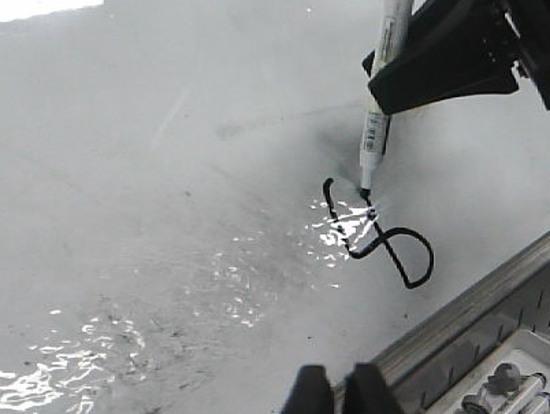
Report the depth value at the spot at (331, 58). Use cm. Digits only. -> 42.2
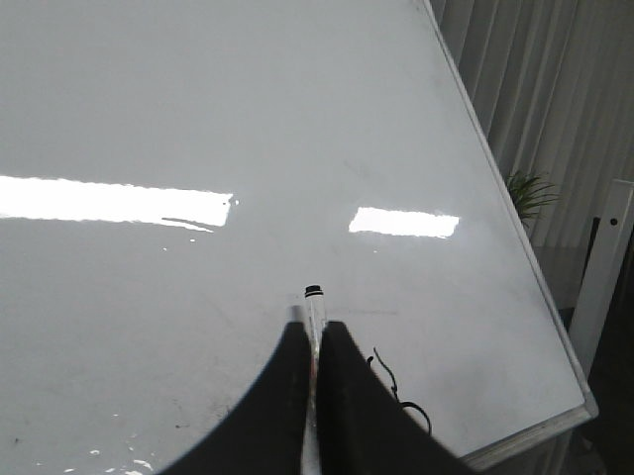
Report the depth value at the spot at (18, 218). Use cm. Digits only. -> 30.0
